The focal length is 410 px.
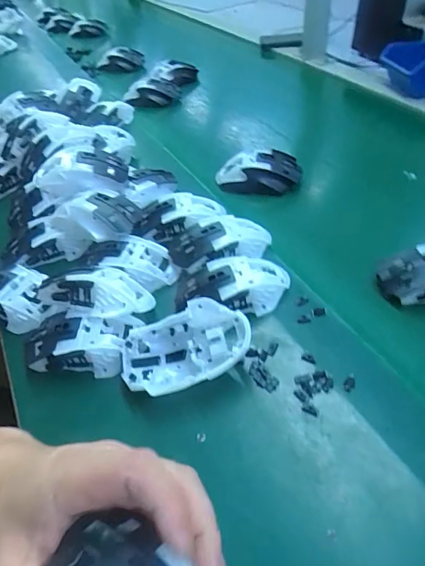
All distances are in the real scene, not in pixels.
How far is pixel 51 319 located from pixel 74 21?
1.246m

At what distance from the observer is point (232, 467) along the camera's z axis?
12.51 inches

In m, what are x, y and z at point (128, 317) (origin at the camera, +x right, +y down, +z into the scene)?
(-0.081, 0.034, 0.400)

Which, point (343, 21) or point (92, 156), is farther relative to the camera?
point (343, 21)

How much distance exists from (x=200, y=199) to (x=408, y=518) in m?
0.380

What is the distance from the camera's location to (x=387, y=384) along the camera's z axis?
0.349 m

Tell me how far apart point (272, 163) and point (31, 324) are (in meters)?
0.359

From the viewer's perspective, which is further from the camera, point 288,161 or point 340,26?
point 340,26

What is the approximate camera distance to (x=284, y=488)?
0.301 meters

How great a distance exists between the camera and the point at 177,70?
87.0 centimetres

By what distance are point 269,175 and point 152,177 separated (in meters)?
0.155

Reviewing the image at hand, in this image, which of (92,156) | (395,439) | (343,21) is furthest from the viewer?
(343,21)

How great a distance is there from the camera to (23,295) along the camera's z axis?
43.5 cm

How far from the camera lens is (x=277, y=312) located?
1.342 feet

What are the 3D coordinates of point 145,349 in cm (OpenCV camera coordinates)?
(-6.2, 6.1, 38.2)

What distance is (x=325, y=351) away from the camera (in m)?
0.372

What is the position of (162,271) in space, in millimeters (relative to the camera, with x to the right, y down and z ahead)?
(-54, -12, 449)

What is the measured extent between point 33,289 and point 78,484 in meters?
0.284

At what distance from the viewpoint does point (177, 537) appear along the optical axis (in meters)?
0.186

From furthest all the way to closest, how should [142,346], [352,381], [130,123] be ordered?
[130,123], [142,346], [352,381]

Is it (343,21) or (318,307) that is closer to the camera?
(318,307)

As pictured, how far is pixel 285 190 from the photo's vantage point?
558 millimetres

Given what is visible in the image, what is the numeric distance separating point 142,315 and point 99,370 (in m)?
0.067
